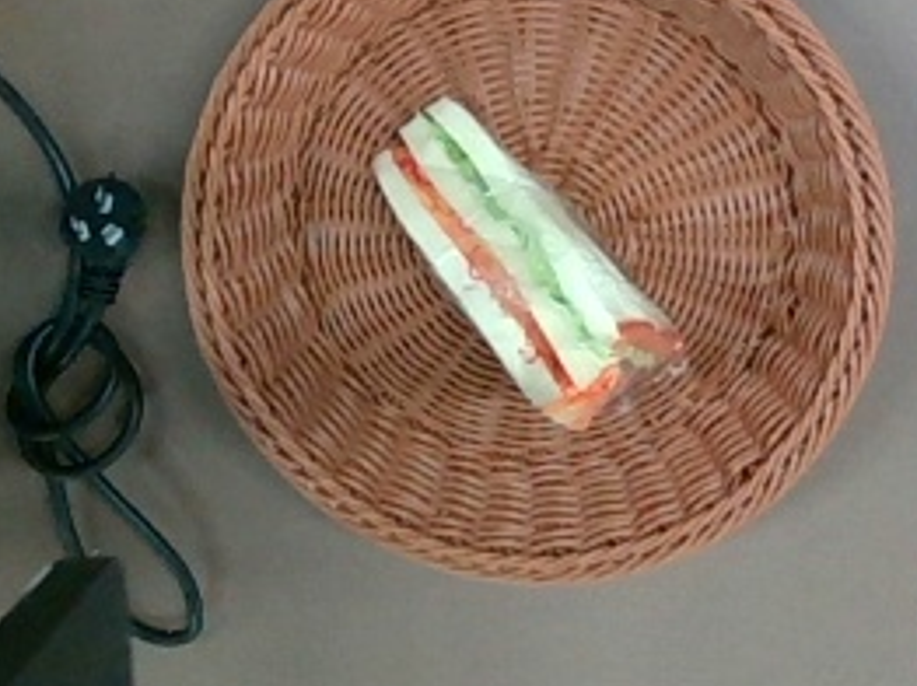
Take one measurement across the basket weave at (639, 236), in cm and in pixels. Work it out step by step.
True span ≈ 28.8 cm
Opposite edges: (187, 236), (890, 236)
Span in pixels = 890 − 187 = 703 px
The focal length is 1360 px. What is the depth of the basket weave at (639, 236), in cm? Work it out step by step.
Distance = focal length × true span ÷ span in pixels = 1360 × 28.8 ÷ 703 = 55.7 cm
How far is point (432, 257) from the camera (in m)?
0.54
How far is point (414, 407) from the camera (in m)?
0.61
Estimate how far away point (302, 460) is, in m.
0.58
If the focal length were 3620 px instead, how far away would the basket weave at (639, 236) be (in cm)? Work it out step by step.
Distance = focal length × true span ÷ span in pixels = 3620 × 28.8 ÷ 703 = 148.3 cm
